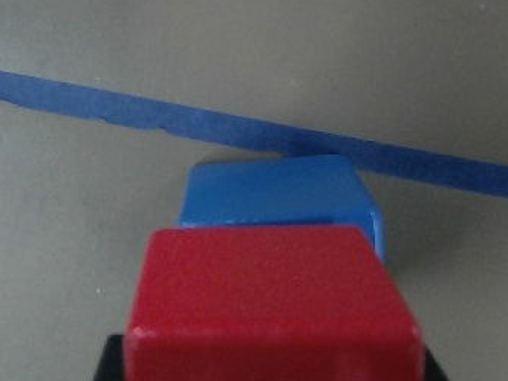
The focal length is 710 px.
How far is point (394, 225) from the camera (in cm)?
22.2
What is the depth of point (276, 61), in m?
0.212
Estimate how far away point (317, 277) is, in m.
0.135
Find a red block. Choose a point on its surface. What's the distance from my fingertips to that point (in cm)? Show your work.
Where the fingertips would meet: at (261, 372), depth: about 16.0 cm
Red block: at (274, 345), depth: about 11.8 cm
Ahead = object depth - fingertip depth = 11.8 - 16.0 = -4.2 cm
Right of the fingertips: about -0.1 cm
Down from the fingertips: about -2.0 cm
Straight-line distance = sqrt(ahead^2 + right^2 + down^2) = sqrt((-4.2)^2 + (-0.1)^2 + (-2.0)^2) = 4.7 cm
